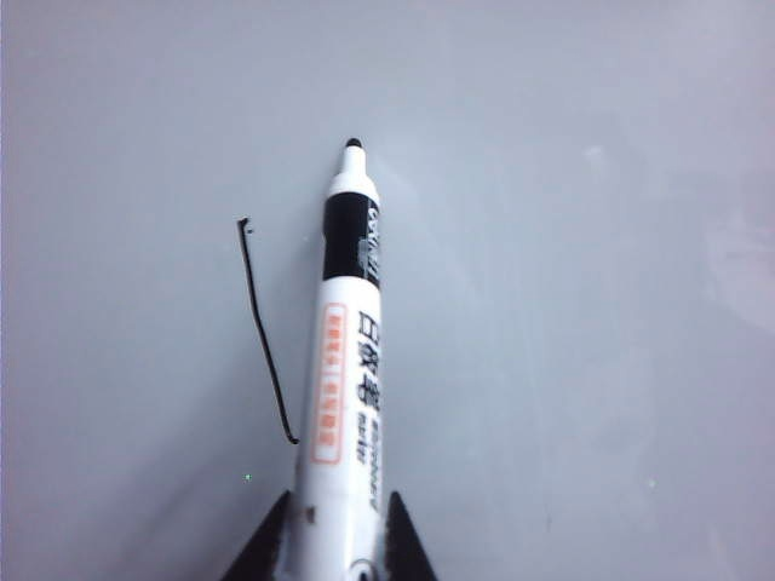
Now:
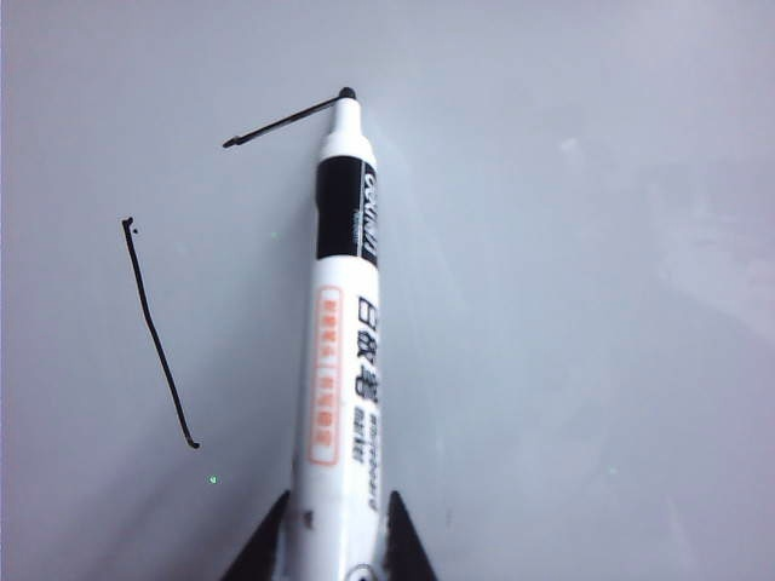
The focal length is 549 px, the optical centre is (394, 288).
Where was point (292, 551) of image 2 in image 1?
on the gripper
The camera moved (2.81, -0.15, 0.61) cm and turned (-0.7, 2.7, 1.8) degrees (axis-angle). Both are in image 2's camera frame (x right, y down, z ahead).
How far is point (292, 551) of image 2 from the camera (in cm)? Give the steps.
Same point in image 1: it moves with the camera, so can't triangulate
Estimated depth ≈ 8.0 cm
